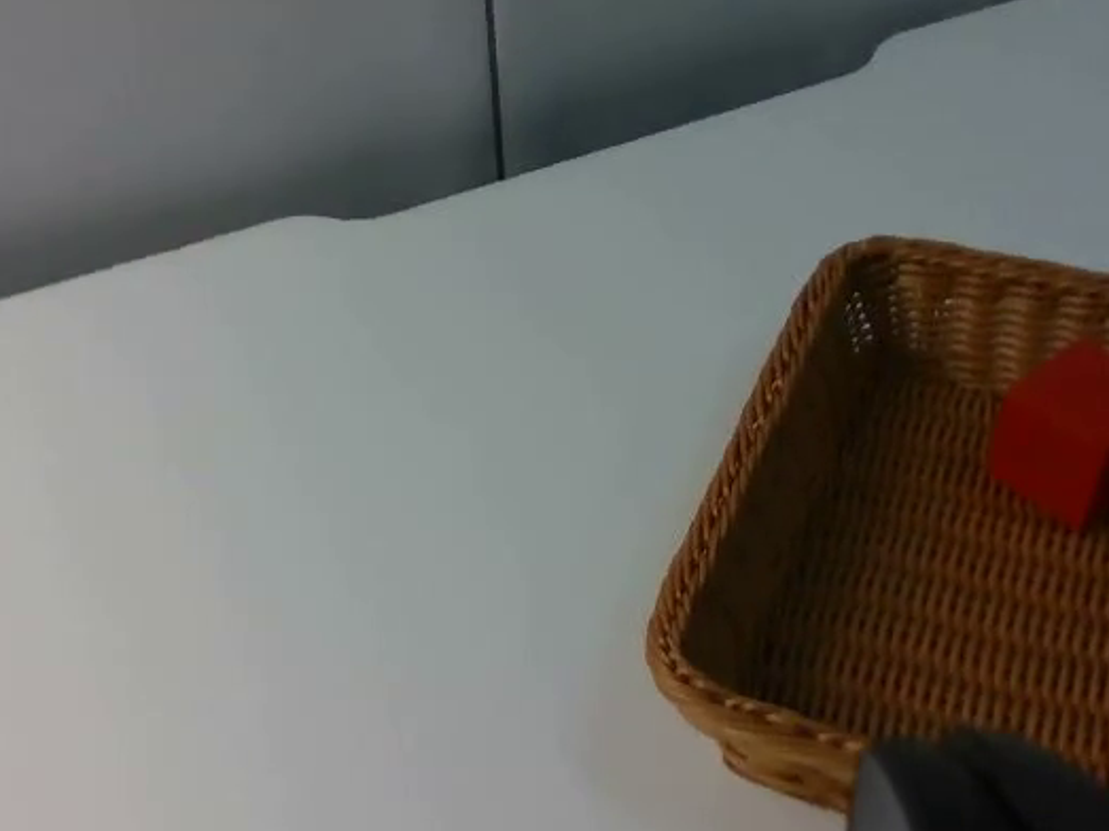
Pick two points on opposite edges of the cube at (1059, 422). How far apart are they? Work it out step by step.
Physical size ≈ 7.2 cm
Endpoints: (1059, 352), (1059, 522)
Size in the image = 522 − 352 = 170 px
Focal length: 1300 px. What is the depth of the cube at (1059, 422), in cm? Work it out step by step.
Distance from the camera = focal length × physical size ÷ size in the image = 1300 × 7.2 ÷ 170 = 55.1 cm
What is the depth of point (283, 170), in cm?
82.0
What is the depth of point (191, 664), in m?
0.559
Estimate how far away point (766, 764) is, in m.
0.473
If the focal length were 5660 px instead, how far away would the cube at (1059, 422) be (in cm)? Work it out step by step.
Distance from the camera = focal length × physical size ÷ size in the image = 5660 × 7.2 ÷ 170 = 239.7 cm
